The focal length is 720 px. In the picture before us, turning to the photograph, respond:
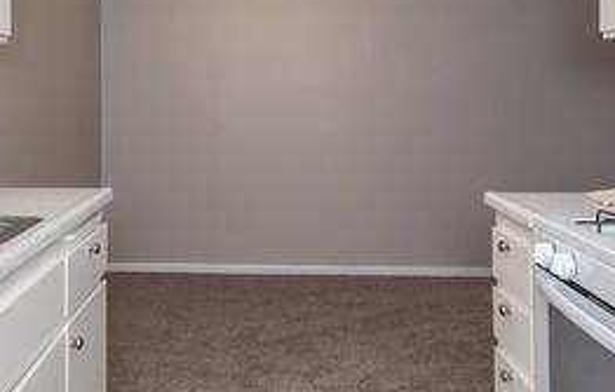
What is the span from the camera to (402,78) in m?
4.68

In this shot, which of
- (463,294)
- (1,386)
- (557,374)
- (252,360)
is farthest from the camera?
(463,294)

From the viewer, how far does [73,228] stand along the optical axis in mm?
1800

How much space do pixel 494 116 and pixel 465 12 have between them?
691 millimetres

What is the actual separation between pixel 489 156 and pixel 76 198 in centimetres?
336

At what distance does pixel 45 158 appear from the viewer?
11.3ft

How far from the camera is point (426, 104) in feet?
15.5

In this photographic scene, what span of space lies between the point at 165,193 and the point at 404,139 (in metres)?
1.61

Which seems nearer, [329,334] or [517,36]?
[329,334]

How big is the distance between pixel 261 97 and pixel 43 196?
2.80 meters

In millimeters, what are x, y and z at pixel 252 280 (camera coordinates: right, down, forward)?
(-362, 512, 4616)

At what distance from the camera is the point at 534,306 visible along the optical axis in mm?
1818

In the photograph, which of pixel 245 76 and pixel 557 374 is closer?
pixel 557 374

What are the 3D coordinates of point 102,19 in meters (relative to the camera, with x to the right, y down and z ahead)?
(-1.36, -1.16, 4.53)

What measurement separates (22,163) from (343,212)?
7.40ft

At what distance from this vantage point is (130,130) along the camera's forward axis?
467cm

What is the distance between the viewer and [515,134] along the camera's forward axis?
4767mm

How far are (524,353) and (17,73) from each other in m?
2.30

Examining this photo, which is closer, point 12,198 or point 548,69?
point 12,198

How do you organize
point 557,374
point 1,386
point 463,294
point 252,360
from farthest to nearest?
point 463,294
point 252,360
point 557,374
point 1,386

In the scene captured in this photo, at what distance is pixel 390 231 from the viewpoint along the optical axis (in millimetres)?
4795

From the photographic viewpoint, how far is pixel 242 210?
15.7 feet

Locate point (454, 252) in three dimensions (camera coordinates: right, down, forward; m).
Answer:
(0.92, 0.33, 4.81)
